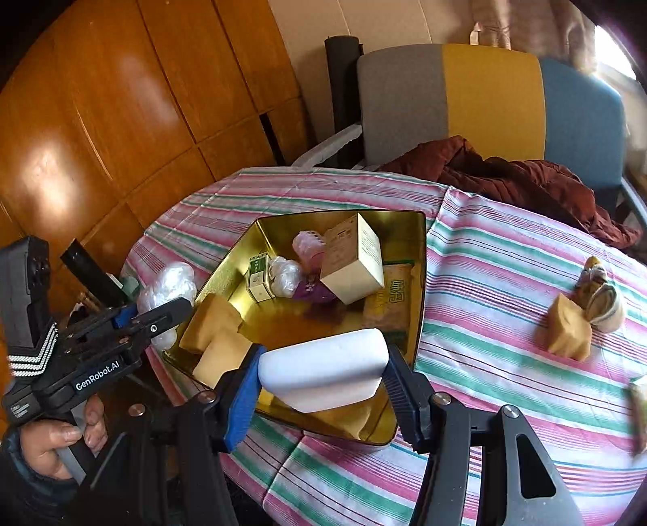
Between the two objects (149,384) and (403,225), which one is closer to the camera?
(403,225)

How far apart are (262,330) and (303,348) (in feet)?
0.715

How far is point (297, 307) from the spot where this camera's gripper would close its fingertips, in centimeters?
19.4

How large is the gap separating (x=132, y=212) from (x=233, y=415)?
987 mm

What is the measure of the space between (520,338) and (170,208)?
1.110 metres

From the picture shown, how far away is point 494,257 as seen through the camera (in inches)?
11.11

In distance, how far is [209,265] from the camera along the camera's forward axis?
1.488 ft

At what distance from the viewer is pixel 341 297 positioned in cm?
28.2

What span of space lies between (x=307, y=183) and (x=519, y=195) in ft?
1.610

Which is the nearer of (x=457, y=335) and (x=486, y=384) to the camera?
(x=486, y=384)

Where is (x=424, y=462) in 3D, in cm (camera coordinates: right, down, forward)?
(8.8, 15.3, 16.0)

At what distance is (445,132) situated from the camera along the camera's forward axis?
0.716m

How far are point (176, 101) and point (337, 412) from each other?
1.148m

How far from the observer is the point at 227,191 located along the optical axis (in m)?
0.710

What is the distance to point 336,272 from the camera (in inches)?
10.05

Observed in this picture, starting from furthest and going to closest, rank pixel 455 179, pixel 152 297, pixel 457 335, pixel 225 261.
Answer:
pixel 455 179 > pixel 225 261 > pixel 457 335 > pixel 152 297

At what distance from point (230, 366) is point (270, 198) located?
44.9 centimetres

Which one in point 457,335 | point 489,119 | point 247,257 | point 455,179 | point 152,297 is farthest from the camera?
point 489,119

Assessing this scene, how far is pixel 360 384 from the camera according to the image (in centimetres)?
11.3

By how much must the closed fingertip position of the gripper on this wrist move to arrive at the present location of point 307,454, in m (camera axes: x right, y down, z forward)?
(-0.015, 0.123, 0.064)

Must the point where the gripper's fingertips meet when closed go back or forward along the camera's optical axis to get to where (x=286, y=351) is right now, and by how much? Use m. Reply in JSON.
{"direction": "back", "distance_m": 0.024}

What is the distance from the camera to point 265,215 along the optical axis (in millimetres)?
518

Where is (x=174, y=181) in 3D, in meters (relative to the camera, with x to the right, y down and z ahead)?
(-0.599, -0.413, 0.817)

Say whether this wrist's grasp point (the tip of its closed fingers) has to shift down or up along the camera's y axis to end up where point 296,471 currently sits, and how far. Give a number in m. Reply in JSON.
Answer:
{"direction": "down", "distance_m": 0.138}

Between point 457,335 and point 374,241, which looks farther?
point 374,241

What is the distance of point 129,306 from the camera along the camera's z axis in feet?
0.549

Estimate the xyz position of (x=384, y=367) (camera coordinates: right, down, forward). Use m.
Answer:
(0.027, 0.036, 0.102)
